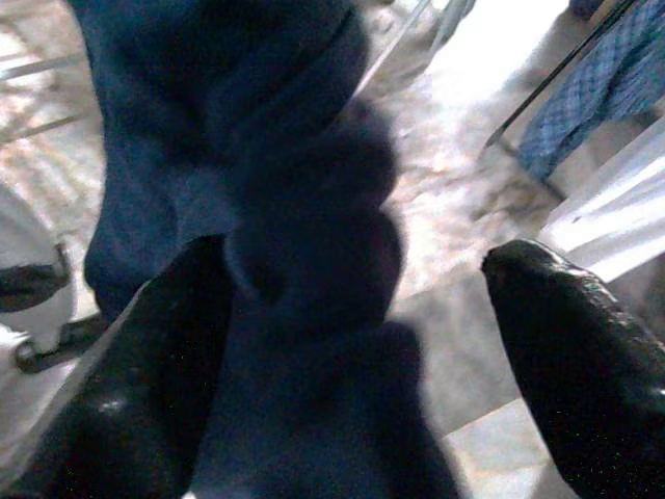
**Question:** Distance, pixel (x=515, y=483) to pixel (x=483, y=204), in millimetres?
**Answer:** 644 millimetres

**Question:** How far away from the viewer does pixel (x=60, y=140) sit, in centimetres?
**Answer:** 89.2 centimetres

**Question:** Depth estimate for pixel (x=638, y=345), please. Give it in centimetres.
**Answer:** 6.0 centimetres

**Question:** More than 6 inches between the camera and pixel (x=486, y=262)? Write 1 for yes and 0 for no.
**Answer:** 0

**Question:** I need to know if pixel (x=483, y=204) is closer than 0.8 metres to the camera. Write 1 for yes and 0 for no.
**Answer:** 0

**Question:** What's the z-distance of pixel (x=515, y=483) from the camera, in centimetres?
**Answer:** 82.8 centimetres

